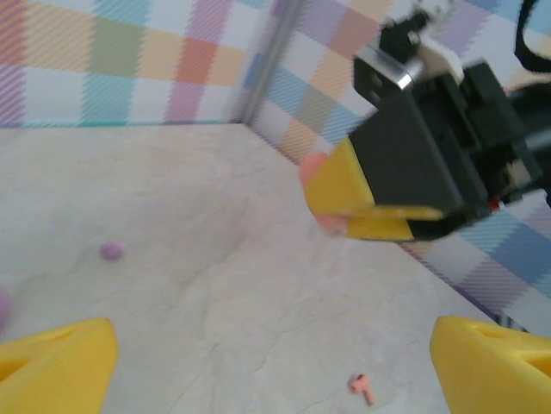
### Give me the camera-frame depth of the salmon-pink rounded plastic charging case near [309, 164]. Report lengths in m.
0.190 m, roughly.

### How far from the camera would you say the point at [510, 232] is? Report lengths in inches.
It's about 24.7 in away.

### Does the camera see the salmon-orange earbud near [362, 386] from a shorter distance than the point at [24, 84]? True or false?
true

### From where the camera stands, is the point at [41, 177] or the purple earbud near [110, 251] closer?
The purple earbud near [110, 251] is nearer.

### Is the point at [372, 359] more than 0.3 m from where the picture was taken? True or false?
true

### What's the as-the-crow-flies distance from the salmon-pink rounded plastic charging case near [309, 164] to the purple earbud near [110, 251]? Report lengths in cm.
27.5 cm or so.

